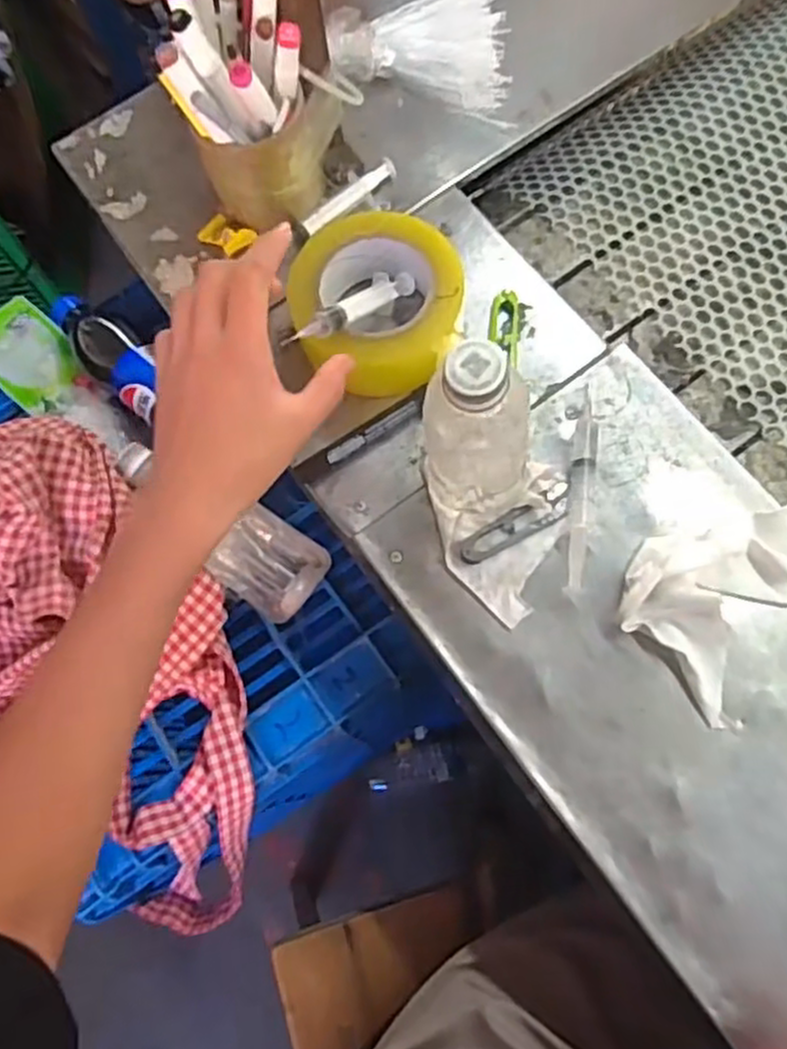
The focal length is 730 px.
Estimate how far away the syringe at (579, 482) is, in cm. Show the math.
Opposite edges: (588, 388), (574, 600)
Real span ~ 14.5 cm
Span in the image = sqrt((588 - 574)**2 + (600 - 388)**2) = 212 px
Depth = focal length * real span / span in the image = 730 * 14.5 / 212 = 49.9 cm
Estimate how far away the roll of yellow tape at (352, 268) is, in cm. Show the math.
Opposite edges: (375, 211), (375, 398)
Real span ~ 13.2 cm
Span in the image = 398 - 211 = 187 px
Depth = focal length * real span / span in the image = 730 * 13.2 / 187 = 51.5 cm
